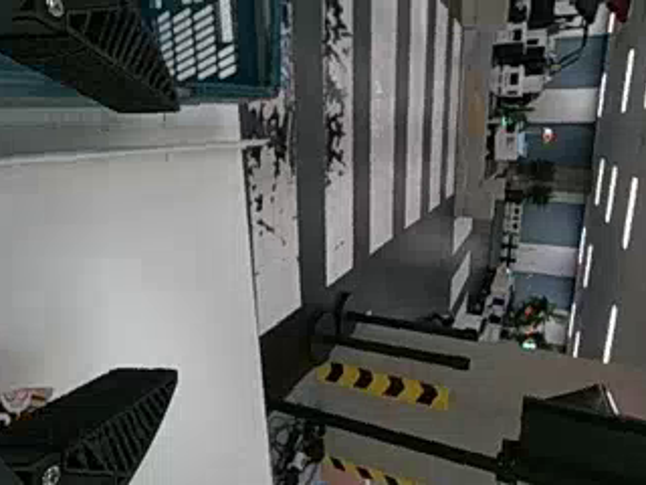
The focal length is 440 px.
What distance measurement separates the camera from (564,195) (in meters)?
13.132

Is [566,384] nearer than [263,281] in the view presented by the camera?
No

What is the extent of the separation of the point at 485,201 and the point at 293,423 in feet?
16.708

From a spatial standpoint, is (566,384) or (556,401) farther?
(566,384)

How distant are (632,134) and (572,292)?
6904mm

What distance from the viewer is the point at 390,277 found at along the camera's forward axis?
3.918 meters

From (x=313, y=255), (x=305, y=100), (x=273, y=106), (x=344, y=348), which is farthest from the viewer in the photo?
(x=344, y=348)

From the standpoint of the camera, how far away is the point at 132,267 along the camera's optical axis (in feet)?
1.596

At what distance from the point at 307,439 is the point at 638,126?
796.3cm

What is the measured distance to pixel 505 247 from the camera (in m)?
14.030

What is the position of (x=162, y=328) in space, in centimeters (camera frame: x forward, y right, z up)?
(53.4, -19.2, -10.3)

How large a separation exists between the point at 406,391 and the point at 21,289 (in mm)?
2318

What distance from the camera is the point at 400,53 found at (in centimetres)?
354.9

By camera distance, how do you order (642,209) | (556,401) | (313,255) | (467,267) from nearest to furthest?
(556,401)
(313,255)
(642,209)
(467,267)

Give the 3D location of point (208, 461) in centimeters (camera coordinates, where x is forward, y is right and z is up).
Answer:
(63.7, -16.3, -31.6)

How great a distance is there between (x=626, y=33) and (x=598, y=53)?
3374 millimetres

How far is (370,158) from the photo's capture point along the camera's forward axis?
3173mm

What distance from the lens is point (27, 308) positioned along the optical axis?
1.287 ft

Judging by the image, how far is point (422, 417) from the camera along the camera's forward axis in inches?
97.98

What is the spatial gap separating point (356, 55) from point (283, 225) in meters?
1.313

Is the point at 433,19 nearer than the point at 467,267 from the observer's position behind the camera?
Yes

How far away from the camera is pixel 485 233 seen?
10.810 m

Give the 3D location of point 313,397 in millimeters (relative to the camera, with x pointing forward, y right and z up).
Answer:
(2708, -52, -954)
